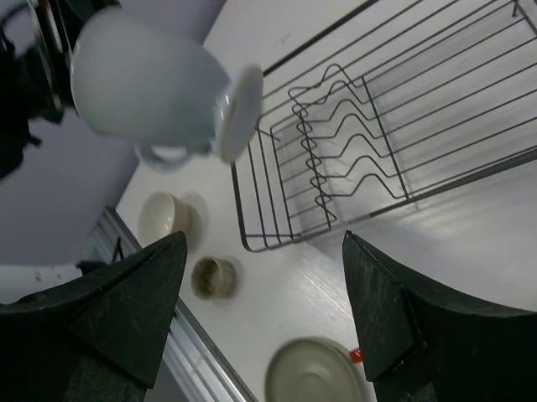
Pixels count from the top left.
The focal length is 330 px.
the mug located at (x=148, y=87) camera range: 19.2 cm.
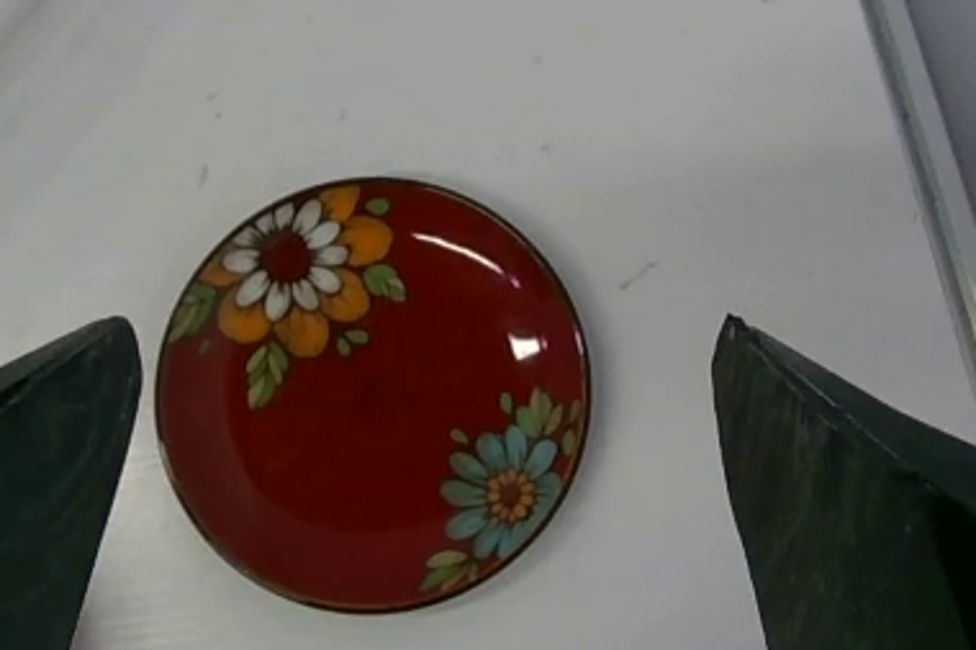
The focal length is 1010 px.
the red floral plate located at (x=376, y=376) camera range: 38.4 cm.
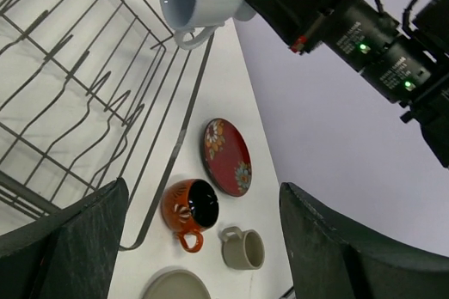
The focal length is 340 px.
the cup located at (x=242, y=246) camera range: 56.0 cm.
